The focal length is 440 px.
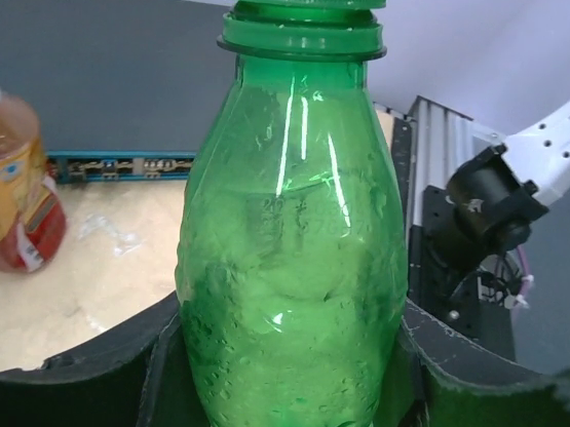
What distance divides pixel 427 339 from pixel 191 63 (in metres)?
0.518

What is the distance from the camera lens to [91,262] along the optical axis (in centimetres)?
40.7

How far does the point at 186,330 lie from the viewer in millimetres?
98

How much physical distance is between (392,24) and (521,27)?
0.581ft

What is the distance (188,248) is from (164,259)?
0.350 metres

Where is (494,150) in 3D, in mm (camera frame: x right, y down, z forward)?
(199, -60, 405)

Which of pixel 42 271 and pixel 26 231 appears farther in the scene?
pixel 42 271

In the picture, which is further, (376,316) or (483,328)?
(483,328)

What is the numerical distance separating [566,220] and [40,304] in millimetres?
653

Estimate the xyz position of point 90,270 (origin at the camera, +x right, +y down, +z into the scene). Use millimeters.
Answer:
(-170, 50, 403)

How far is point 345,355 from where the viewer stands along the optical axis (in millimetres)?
87

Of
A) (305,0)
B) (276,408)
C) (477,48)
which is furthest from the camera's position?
(477,48)

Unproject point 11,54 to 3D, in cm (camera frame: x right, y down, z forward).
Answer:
(-28.1, -16.4, 47.0)

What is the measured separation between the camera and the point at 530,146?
38.3 cm

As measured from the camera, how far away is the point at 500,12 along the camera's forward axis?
57.5cm

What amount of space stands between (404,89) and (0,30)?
0.538 metres

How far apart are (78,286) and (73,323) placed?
0.033 meters

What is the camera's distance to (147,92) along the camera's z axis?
491mm

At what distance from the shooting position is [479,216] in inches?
16.14

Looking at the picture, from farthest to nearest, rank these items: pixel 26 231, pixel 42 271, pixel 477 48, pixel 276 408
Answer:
pixel 477 48 → pixel 42 271 → pixel 26 231 → pixel 276 408

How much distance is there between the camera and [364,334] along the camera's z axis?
0.286 feet

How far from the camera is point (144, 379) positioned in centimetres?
7.7

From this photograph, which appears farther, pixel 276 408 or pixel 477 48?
pixel 477 48
